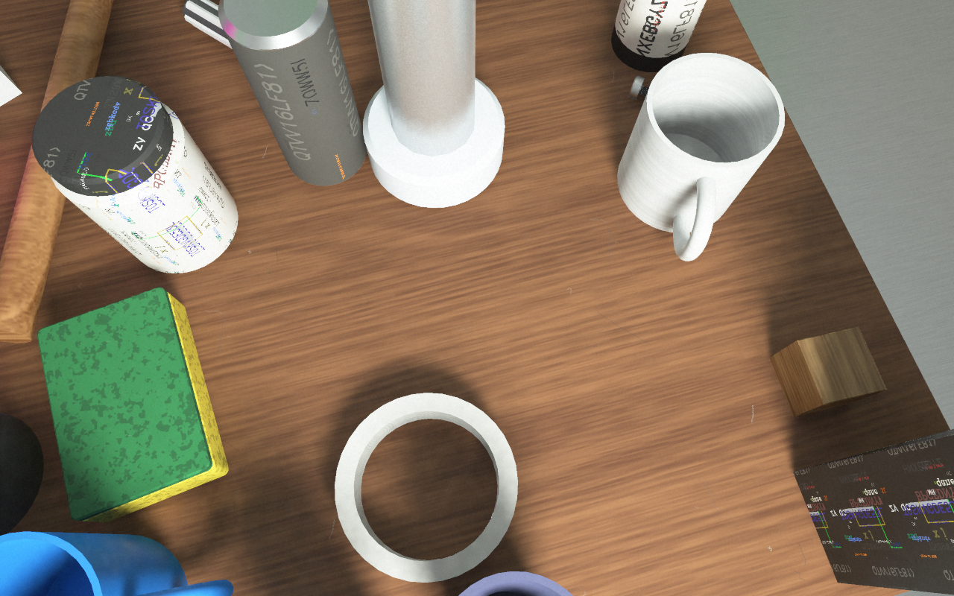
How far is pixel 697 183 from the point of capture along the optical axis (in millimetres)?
362

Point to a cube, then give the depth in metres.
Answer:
(826, 372), 0.353 metres

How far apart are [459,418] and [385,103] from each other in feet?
0.663

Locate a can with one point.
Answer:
(299, 83)

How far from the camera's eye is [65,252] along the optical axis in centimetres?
41.4

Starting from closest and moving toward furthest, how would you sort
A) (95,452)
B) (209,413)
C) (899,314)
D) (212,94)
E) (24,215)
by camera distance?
(95,452)
(209,413)
(24,215)
(212,94)
(899,314)

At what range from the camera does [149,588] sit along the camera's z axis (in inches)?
12.05

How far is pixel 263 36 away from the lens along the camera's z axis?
1.010 ft

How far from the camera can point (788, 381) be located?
1.240ft

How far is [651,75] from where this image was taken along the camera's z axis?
466 millimetres

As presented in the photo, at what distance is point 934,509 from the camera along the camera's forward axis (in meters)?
0.265

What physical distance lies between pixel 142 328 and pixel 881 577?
39.7 cm

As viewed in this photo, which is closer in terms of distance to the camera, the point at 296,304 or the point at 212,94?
the point at 296,304

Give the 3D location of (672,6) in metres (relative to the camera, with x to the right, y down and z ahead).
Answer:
(0.122, -0.182, 0.410)

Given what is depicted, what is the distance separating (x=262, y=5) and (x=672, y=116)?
0.841 feet

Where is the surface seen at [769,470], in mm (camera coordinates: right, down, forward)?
(165, 97, 371)

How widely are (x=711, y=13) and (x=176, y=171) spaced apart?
38.9 cm

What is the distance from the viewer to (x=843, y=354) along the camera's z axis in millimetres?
357

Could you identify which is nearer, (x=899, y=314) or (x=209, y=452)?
(x=209, y=452)
